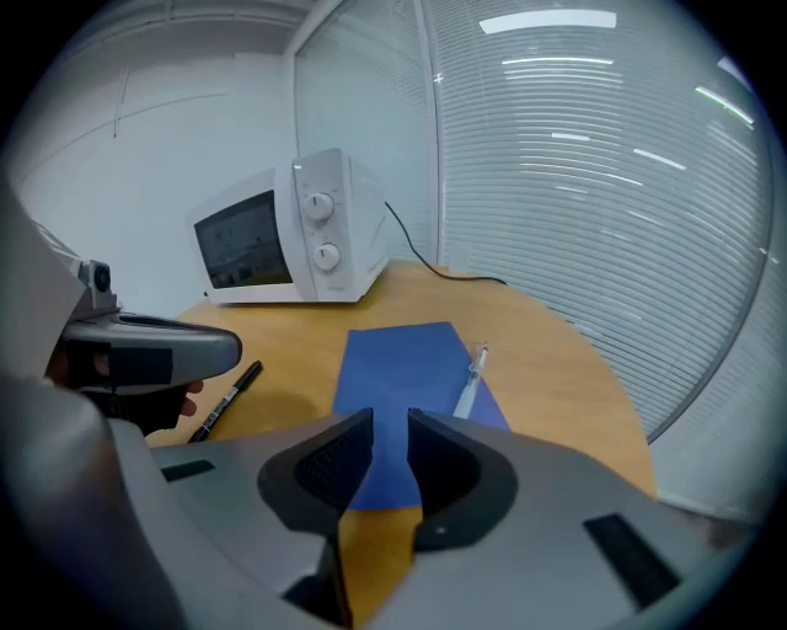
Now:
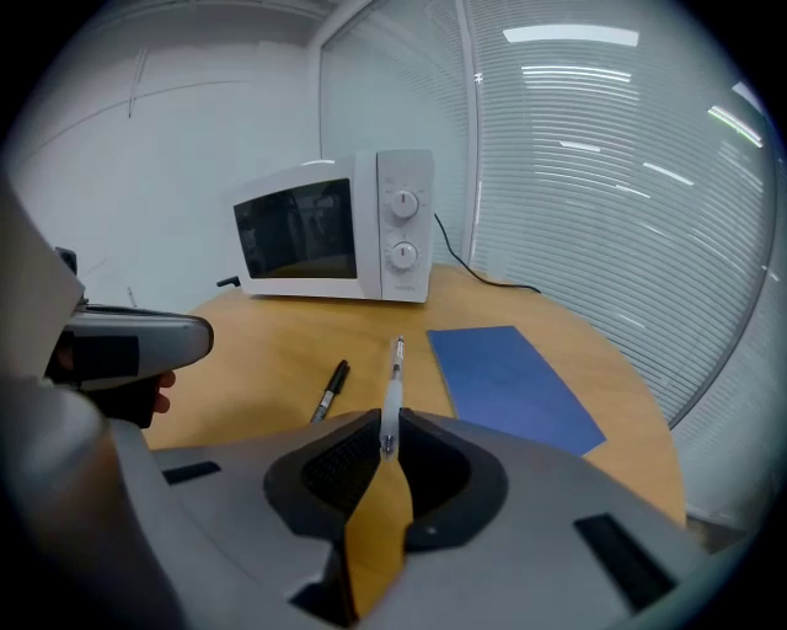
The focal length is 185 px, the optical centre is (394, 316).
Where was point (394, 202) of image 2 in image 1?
[307, 205]
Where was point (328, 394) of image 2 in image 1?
[233, 390]
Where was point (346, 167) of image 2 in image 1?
[270, 179]
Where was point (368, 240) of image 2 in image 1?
[294, 245]
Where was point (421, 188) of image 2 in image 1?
[334, 188]
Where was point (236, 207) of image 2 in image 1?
[196, 225]
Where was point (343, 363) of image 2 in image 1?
[257, 363]
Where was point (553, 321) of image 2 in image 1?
[510, 315]
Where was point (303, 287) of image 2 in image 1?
[254, 294]
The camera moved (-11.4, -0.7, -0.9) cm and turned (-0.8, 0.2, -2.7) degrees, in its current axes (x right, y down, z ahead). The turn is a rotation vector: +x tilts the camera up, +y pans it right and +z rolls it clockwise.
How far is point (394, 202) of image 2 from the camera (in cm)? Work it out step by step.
Match in image 1: (307, 205)
Lens distortion: too large to triangulate
Estimated depth ≈ 23.4 cm
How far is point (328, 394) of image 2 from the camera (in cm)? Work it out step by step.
Match in image 1: (233, 390)
Lens distortion: too large to triangulate
Estimated depth ≈ 16.8 cm
